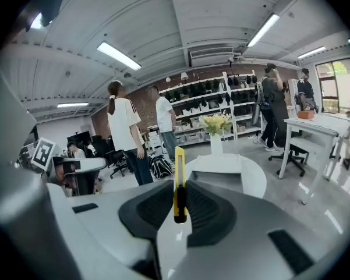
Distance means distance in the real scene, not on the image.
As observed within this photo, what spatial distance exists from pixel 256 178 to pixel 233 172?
0.436 ft

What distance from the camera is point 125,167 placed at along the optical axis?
2.256 metres

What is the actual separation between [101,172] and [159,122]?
2.728m

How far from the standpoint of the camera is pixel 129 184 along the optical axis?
159.4cm

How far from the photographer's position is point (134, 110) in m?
0.950

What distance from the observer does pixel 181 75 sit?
2.148 m

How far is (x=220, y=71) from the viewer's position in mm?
2315

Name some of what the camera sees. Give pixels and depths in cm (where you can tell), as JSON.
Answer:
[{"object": "box", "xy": [219, 182], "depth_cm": 37.0}, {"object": "yellow utility knife", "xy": [178, 186]}]

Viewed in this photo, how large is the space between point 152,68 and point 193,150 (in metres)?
3.007

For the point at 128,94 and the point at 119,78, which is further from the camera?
the point at 128,94

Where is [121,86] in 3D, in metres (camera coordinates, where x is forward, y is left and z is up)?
(0.909, 0.674, 0.676)

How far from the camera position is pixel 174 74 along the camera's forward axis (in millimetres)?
2651

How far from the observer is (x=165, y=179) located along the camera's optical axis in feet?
5.006

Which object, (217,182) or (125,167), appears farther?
(125,167)

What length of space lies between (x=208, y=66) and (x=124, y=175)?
13.571 feet

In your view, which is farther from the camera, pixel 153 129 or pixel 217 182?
pixel 153 129

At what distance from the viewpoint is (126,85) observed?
2.993 m

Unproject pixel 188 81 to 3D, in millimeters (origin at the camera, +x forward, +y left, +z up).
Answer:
(2581, -453, 1976)
